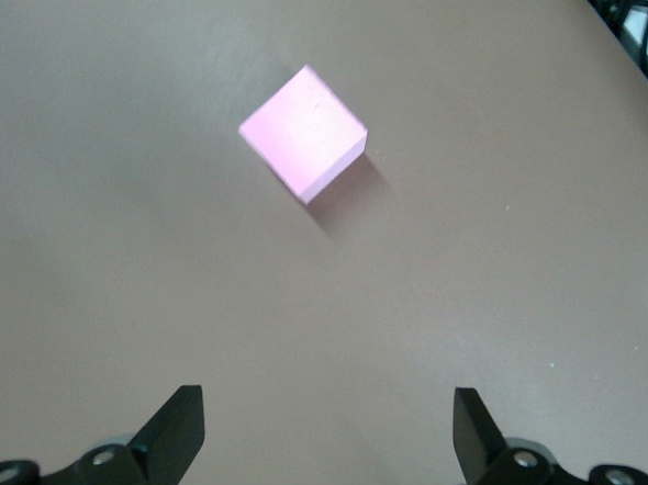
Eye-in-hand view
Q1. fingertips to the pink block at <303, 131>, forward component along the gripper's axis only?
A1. 12.7cm ahead.

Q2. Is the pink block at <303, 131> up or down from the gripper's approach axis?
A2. Shift up.

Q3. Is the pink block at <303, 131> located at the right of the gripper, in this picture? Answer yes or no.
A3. no

